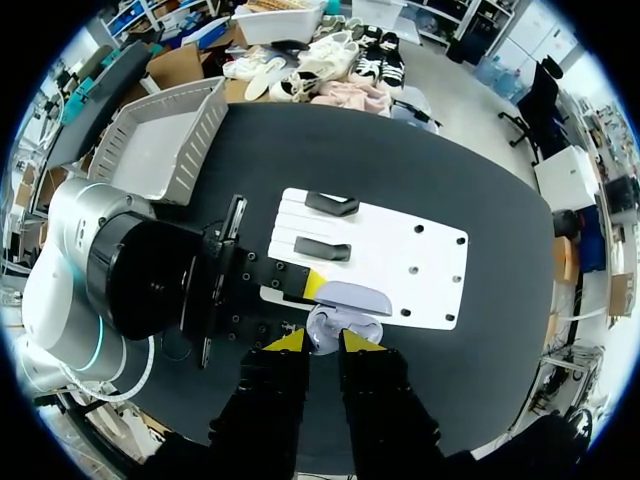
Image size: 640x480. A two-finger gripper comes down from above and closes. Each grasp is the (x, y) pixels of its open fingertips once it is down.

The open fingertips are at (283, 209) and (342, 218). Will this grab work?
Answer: No

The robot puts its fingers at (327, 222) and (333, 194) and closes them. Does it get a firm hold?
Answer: Yes

